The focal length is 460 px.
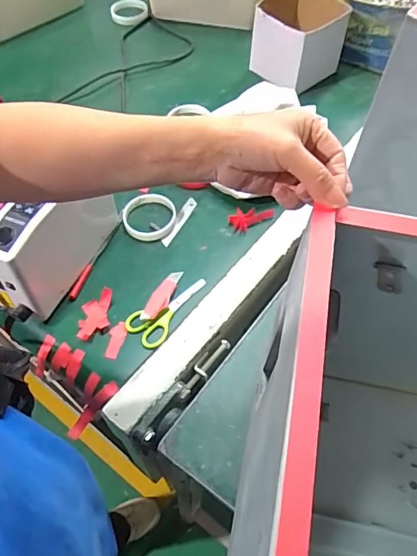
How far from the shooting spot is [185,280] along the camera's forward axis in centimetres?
67.0

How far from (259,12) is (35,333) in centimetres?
67.1

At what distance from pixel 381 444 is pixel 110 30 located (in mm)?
1030

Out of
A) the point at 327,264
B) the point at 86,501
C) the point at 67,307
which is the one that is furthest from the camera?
the point at 67,307

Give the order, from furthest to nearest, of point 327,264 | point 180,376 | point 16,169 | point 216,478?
1. point 180,376
2. point 216,478
3. point 16,169
4. point 327,264

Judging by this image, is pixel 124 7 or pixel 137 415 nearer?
pixel 137 415

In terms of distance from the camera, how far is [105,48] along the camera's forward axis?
1.08m

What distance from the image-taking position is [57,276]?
0.74 m

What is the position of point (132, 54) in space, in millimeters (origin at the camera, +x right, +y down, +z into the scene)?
(-169, -486, 1028)

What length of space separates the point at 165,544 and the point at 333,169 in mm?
1097

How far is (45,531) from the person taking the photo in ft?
1.00

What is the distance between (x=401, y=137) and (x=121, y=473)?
103.4 centimetres

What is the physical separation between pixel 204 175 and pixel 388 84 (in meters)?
0.31

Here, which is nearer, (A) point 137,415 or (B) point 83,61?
(A) point 137,415

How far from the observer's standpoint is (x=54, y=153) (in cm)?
33.6

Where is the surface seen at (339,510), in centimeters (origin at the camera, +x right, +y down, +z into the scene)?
(14.6, 26.1, 50.4)

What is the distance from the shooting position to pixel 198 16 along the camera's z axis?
105.6 centimetres

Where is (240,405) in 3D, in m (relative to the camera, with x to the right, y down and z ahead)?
(0.039, 0.163, 0.574)

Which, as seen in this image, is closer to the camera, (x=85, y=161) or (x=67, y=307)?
(x=85, y=161)

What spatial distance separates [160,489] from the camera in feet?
3.89

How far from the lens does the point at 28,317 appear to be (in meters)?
0.60

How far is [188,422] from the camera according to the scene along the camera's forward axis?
557 millimetres

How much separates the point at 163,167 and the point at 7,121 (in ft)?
0.38
